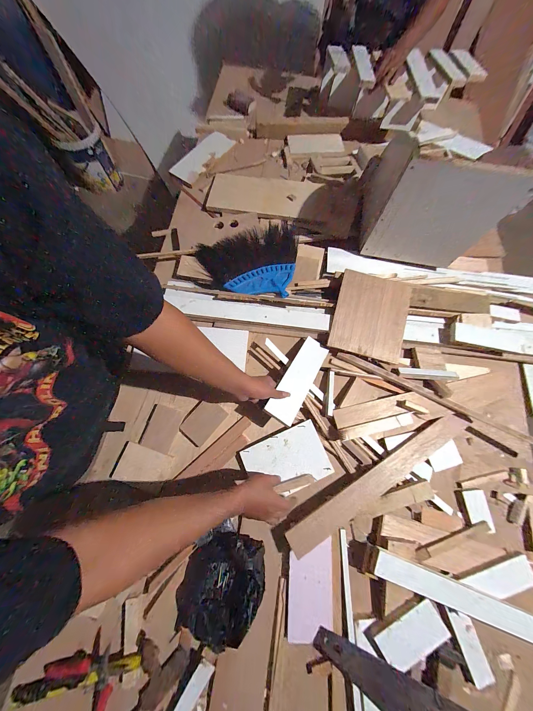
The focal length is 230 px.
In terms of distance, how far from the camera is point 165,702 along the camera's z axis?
462 mm

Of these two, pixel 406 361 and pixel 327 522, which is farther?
pixel 406 361

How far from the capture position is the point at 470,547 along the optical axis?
0.554 metres

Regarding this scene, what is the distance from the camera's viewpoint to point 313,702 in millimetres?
507

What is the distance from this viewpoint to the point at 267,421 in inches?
25.36

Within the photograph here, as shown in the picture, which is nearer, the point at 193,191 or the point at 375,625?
the point at 375,625

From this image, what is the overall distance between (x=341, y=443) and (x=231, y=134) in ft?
3.905

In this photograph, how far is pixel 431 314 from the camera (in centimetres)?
70.6

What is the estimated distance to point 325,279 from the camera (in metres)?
0.739

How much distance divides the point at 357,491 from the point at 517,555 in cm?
40.8

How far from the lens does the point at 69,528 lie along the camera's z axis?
289mm

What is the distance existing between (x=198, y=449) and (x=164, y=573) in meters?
0.268

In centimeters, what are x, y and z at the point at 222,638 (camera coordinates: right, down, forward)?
(-9.0, 58.1, 47.0)

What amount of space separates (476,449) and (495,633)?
1.329ft

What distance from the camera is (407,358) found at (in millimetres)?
690

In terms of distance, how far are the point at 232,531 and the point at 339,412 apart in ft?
1.299

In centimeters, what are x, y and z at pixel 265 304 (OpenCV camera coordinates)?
(-0.4, -15.6, 70.6)

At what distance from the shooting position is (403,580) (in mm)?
497

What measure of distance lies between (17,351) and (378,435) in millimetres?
735

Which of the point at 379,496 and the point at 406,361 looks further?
the point at 406,361

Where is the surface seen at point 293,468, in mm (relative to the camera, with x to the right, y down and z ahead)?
(69, 292, 593)
